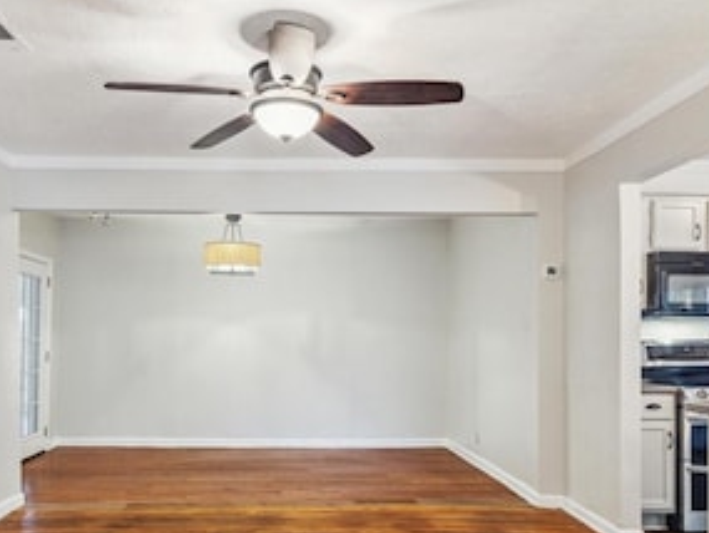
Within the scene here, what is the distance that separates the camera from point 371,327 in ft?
24.0

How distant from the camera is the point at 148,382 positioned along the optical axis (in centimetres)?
704

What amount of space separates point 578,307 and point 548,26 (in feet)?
7.46

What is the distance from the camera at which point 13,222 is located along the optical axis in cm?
442

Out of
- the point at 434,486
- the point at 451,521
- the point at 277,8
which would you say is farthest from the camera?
the point at 434,486

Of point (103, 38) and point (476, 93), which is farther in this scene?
point (476, 93)

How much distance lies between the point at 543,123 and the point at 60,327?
5.58 m

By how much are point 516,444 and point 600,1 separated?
11.8ft

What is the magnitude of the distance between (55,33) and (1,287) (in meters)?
2.21

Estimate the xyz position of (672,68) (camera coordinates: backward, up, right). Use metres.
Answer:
(-3.22, 0.88, 1.44)

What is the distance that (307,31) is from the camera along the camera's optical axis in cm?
260

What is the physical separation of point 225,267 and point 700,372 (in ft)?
12.8

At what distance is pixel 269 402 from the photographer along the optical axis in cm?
715

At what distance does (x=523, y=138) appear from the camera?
167 inches

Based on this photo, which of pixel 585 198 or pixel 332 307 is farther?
pixel 332 307

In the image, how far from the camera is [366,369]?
7261mm

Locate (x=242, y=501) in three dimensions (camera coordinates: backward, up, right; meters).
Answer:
(-4.67, -1.81, -0.87)

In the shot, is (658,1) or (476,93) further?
(476,93)

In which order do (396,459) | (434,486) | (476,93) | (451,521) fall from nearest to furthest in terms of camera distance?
(476,93) < (451,521) < (434,486) < (396,459)

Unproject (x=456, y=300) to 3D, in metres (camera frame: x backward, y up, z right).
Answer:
(-7.08, -0.41, 1.07)

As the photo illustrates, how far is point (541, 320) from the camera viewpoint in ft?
15.4

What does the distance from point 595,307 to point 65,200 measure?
3.64 metres

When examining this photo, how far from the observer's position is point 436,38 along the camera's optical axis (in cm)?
281
